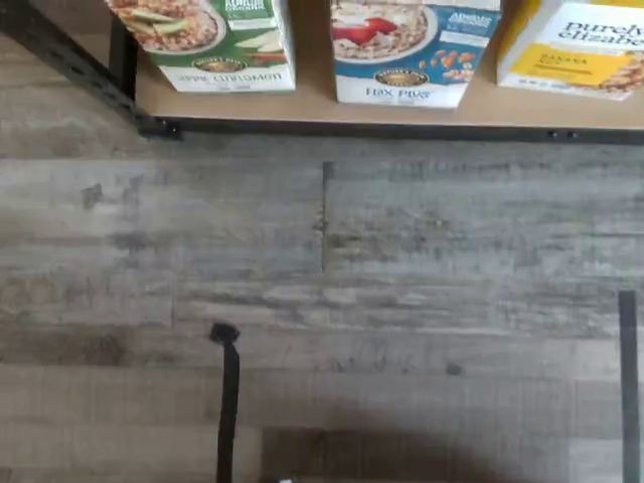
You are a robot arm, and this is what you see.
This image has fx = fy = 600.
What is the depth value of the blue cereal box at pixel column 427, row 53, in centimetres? Roughly 51 cm.
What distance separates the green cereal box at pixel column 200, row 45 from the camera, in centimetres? The camera is 53 cm from the green cereal box at pixel column 200, row 45.
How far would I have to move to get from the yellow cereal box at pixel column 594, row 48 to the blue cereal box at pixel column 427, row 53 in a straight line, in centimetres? Just about 14 cm.
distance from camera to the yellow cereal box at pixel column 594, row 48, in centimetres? It's about 51 cm away.
